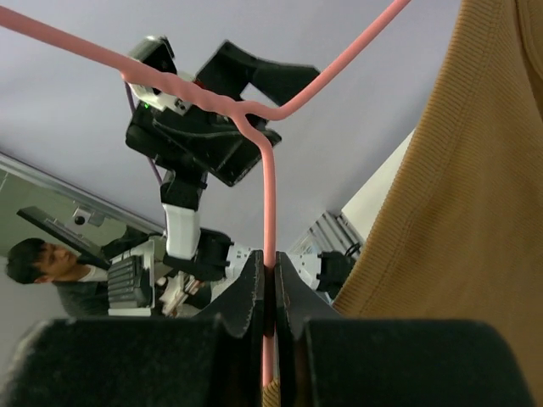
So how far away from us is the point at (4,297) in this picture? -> Depth: 69.4 inches.
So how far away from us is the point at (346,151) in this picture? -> Depth: 36.6 inches.
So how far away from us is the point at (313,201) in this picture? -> Depth: 39.0 inches.
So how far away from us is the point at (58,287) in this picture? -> Depth: 57.3 inches.
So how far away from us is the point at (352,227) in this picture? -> Depth: 35.7 inches.
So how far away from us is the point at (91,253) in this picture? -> Depth: 30.9 inches.
